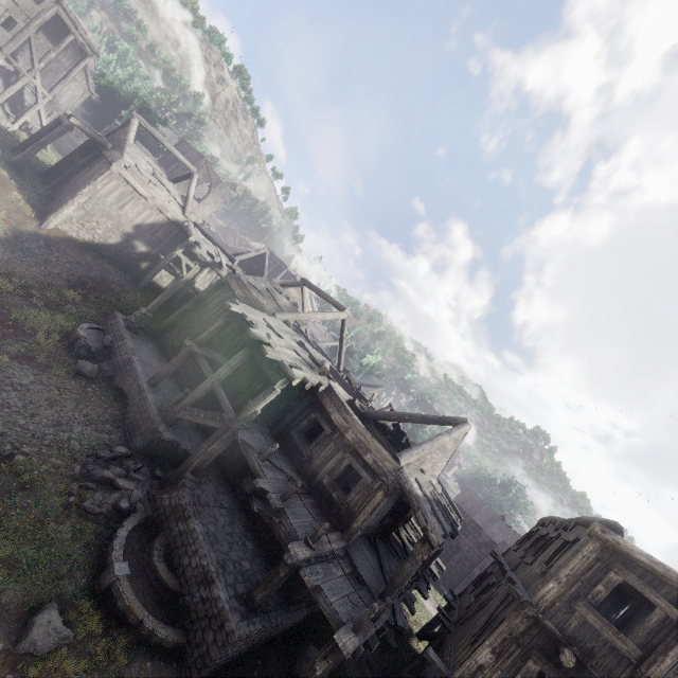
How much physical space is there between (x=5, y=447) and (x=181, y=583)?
6410 millimetres

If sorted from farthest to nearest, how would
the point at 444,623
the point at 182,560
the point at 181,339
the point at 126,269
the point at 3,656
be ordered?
1. the point at 126,269
2. the point at 181,339
3. the point at 444,623
4. the point at 182,560
5. the point at 3,656

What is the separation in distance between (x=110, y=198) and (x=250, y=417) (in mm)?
18073

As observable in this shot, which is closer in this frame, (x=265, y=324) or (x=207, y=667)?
(x=207, y=667)

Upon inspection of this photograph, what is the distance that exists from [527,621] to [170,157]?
5094 centimetres

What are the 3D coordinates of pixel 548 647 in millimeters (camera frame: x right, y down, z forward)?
(4916, 7255, 7965)

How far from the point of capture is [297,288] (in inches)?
922

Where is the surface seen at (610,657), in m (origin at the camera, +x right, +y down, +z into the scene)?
(6.12, 7.16, 7.63)

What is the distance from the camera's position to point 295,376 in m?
12.1

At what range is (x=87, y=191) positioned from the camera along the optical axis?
780 inches

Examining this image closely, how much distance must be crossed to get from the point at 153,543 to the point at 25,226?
1934 cm

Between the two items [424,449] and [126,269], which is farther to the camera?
[126,269]

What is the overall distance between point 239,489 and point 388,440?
22.0 feet

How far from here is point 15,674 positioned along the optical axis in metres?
6.53

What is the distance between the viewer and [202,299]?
1942cm

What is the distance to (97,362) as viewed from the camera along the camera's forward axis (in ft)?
50.8

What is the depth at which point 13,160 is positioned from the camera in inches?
826

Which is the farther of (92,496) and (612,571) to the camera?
(92,496)

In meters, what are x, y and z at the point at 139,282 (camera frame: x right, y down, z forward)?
(-13.22, -3.75, 22.44)

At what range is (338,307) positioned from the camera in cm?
2088

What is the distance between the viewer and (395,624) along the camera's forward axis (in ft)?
34.1

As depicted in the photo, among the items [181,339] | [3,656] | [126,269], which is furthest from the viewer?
[126,269]

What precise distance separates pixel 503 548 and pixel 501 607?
830 inches
